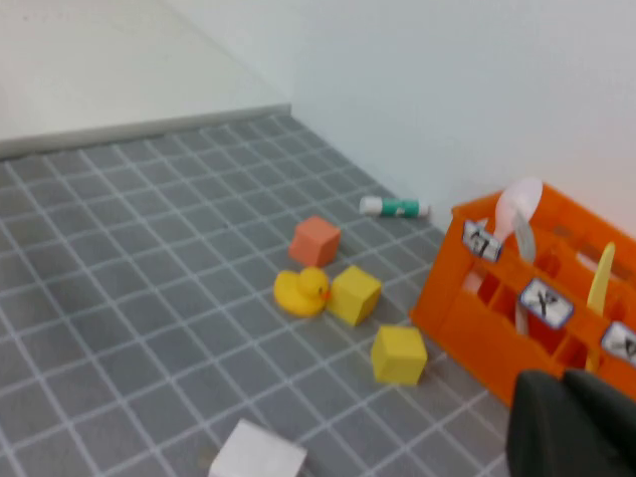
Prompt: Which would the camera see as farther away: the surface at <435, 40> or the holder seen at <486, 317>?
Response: The surface at <435, 40>.

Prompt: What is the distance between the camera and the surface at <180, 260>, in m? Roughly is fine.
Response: 0.57 m.

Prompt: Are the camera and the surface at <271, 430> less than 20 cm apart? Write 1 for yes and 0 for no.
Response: 0

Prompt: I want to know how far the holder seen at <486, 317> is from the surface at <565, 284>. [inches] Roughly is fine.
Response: 3 in.

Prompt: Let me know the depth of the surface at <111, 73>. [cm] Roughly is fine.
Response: 81 cm.

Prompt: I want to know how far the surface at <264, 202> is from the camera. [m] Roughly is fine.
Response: 0.68 m.

